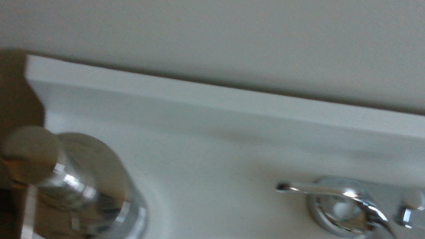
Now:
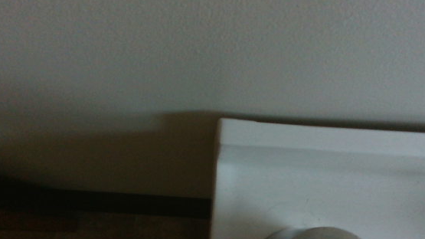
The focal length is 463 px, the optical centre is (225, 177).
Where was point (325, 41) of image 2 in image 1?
out of view
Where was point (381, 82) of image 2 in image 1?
[161, 23]
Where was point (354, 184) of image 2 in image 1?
[181, 145]
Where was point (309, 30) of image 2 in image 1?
out of view
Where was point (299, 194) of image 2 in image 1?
[127, 149]
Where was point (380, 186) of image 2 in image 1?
[205, 148]
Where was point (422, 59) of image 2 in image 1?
out of view
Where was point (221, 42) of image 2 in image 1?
out of view
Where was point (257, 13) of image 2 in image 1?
out of view
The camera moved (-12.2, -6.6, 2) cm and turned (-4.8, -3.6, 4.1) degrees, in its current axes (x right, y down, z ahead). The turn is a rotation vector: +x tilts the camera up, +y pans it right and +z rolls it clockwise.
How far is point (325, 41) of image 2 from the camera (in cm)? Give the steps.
Match in image 1: out of view, so can't triangulate
Depth: about 23.2 cm
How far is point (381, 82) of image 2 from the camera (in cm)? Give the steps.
Match in image 1: (161, 23)
Lens distortion: small
With the camera's turn undone = (161, 23) rotated by (4.8, 3.6, -4.1) degrees = (176, -16)
Disparity in x = 176 - 381 = -205 px
Pixels from centre = 176 - 225 = -49 px
Depth = (focal length * move right - pixels from centre * move ahead) / disparity = (463 * (-12.2) - (-49) * 2) / (-205) = (-5648.6 - (-98)) / (-205) = -5550.6 / (-205) = 27.1 cm
